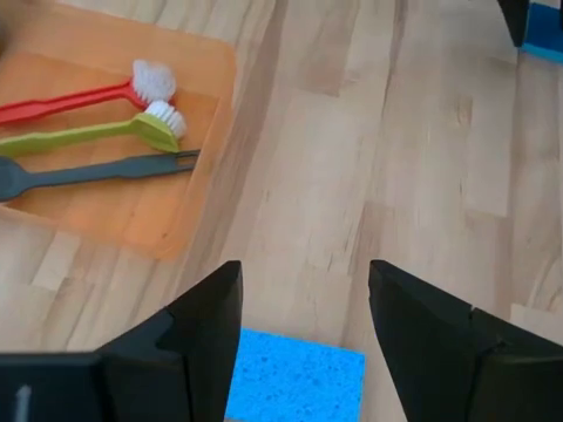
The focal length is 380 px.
[request] What depth does the camera see point (x=239, y=257) at?
[reply] It's roughly 12.7 inches from the lens.
[request] What's the depth of point (x=17, y=191) in this frame?
[reply] About 12.0 inches from the camera.
[request] How far would I have to move to get from point (x=283, y=59) to point (x=9, y=61) in a straight line?
[reply] Around 10.8 inches.
[request] Point (x=359, y=126) nearer to the lens than point (x=175, y=131)?
[reply] no
[request] How far is point (x=175, y=131) located from point (x=17, y=191)?
[reply] Around 5.4 inches.
[request] How far does point (x=9, y=61) lie from the point of view of this shot?
[reply] About 14.6 inches from the camera.
[request] how far is point (x=140, y=284) from point (x=239, y=257) in real life
[reply] Roughly 3.3 inches.
